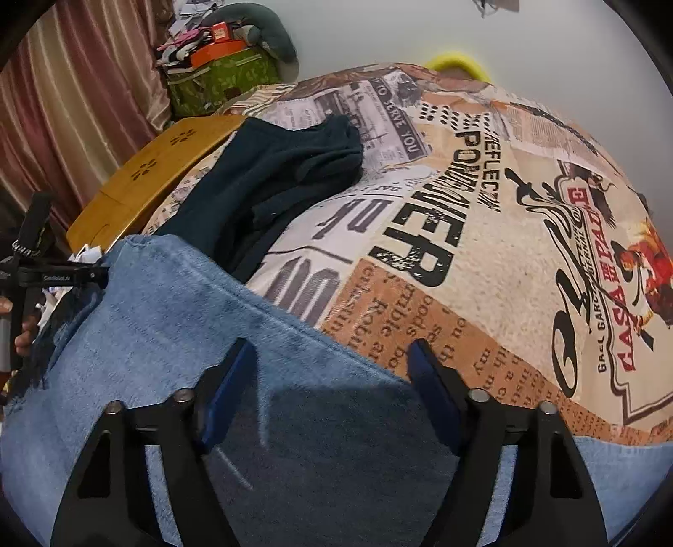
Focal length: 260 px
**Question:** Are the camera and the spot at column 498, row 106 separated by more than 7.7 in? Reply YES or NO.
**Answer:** YES

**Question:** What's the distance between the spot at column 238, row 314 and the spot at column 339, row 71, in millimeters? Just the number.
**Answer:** 559

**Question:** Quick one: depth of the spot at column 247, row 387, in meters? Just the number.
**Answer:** 0.102

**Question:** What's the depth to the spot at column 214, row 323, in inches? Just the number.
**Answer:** 4.2

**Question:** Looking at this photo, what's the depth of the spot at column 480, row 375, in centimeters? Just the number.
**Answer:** 10.9

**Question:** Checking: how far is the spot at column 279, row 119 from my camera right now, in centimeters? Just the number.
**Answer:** 38.3

